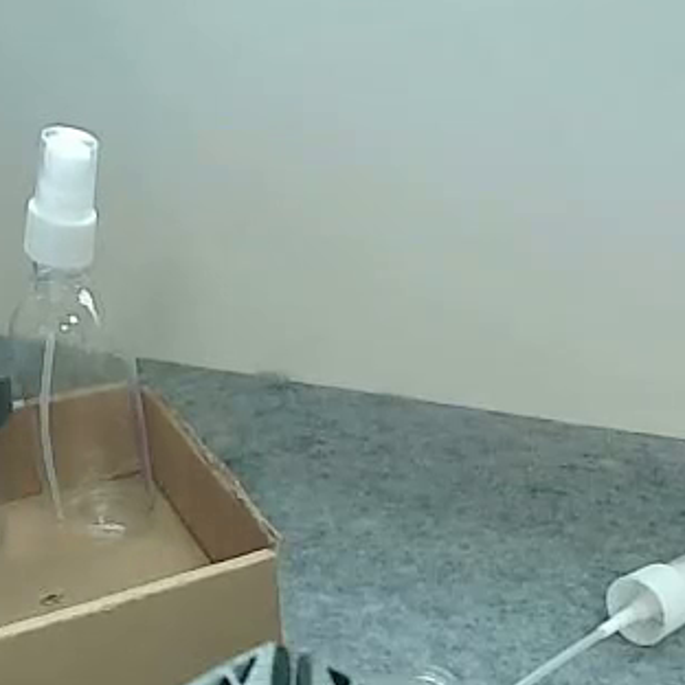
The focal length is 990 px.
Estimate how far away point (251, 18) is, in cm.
42.3
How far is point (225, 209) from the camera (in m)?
0.47
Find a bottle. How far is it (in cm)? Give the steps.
Pixel: (97, 475)
Edge pixels: (39, 169), (102, 537)
Size in pixels = sqrt((102 - 39)**2 + (537 - 169)**2) = 373 px
Real size ~ 13.7 cm
Distance from the camera = focal length * real size / size in pixels = 990 * 13.7 / 373 = 36.4 cm
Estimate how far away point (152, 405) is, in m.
0.40
